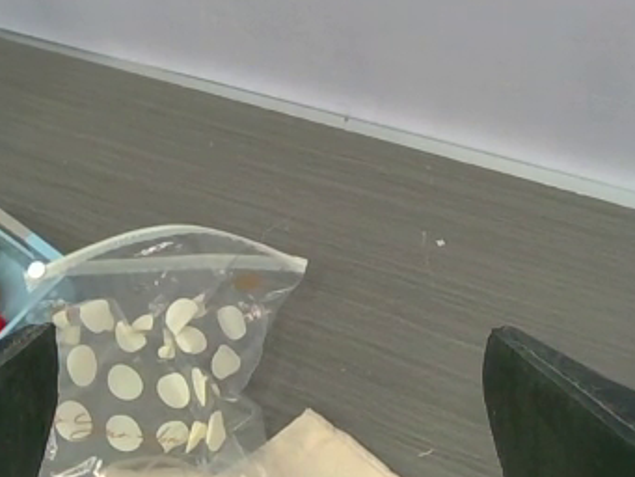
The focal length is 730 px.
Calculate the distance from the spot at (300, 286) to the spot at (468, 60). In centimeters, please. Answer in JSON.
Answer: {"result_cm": 27.0}
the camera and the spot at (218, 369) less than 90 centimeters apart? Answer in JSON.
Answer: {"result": true}
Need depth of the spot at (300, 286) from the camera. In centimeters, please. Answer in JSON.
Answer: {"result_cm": 70.5}
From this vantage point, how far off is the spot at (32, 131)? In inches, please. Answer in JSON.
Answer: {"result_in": 34.3}
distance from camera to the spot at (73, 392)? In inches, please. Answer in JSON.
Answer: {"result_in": 20.1}
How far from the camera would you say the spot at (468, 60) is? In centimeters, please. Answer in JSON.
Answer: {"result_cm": 71.5}
